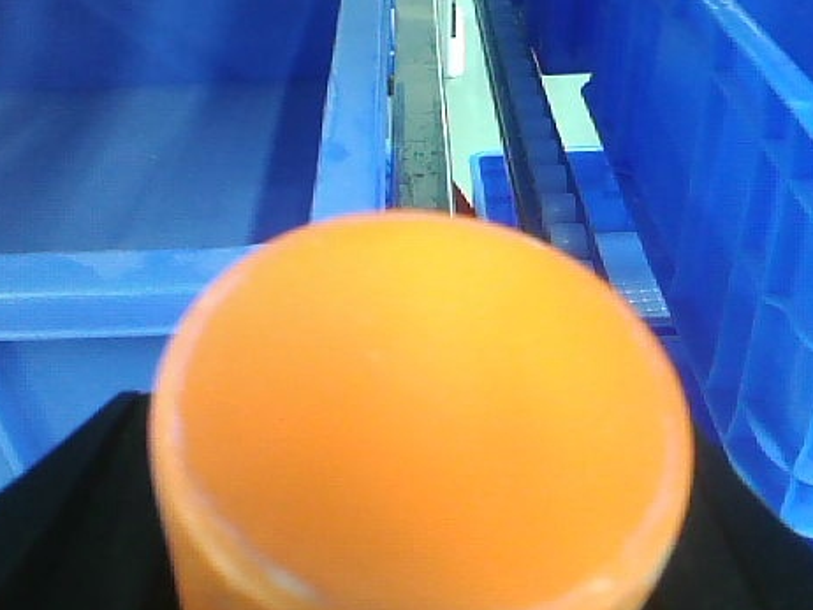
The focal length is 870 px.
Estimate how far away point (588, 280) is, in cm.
8.6
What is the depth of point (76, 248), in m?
0.503
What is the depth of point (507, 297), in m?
0.082
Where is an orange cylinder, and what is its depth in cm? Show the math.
Position in the image: (417, 412)
Endpoints: (148, 433), (690, 433)
Size in pixels = 690 − 148 = 542 px
Actual size ≈ 4.6 cm
Depth = focal length × actual size / size in pixels = 870 × 4.6 / 542 = 7.4 cm
